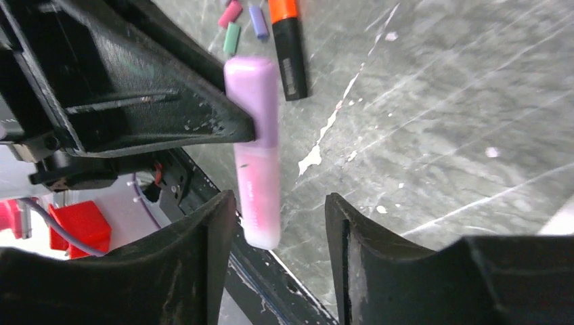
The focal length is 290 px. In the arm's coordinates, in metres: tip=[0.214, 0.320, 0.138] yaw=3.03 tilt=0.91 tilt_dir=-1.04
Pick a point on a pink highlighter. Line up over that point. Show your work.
Pink highlighter: pixel (250, 72)
Spot straight below the gripper: (379, 161)
Offset right in the picture: about 0.000 m
Offset up in the picture: about 0.060 m
Picture right, in the arm's axes = (cos(yaw), sin(yaw)) = (cos(3.03), sin(3.03)) = (-0.994, 0.111)
Picture up, in the arm's axes = (-sin(yaw), cos(yaw)) = (-0.111, -0.994)
Move = offset right * picture right + offset up * picture up = 0.000 * (-0.994, 0.111) + 0.060 * (-0.111, -0.994) = (-0.007, -0.060) m
Goal = tip + move = (0.214, 0.320) + (-0.007, -0.060) = (0.207, 0.260) m
Length of the move = sqrt((-0.007)^2 + (-0.060)^2) = 0.060 m
Lined up already (within 0.02 m)? 0.060 >= 0.02, so no
